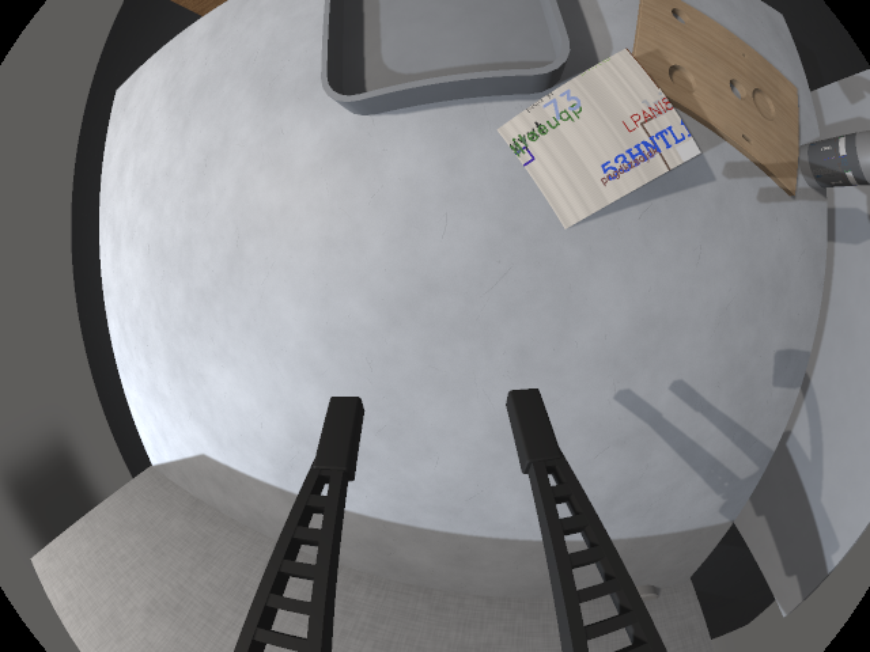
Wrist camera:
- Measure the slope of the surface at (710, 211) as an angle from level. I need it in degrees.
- 0 deg
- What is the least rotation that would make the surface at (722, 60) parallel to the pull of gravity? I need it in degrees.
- 90 deg
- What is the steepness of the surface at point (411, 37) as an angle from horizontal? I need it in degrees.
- 0 deg
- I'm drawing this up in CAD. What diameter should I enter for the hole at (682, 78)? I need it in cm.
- 3 cm
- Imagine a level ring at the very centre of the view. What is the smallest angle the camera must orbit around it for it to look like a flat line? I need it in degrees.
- 71 deg
